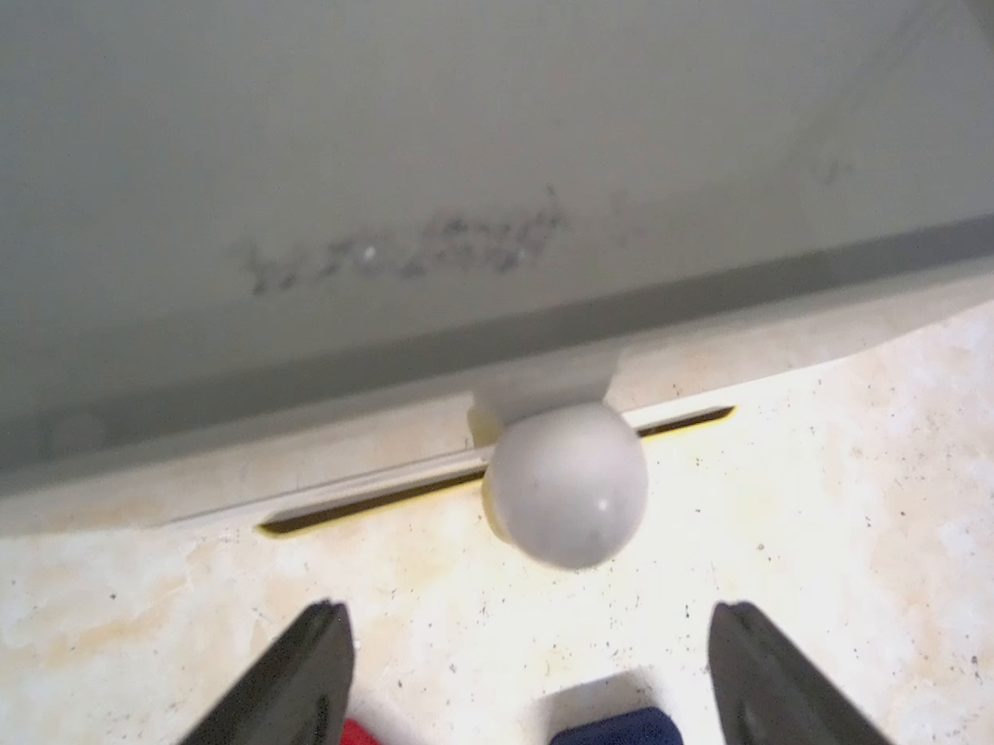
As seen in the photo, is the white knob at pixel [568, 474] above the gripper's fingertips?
yep
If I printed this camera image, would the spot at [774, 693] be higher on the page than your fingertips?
nope
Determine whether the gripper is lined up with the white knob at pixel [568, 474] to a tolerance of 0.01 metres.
nope
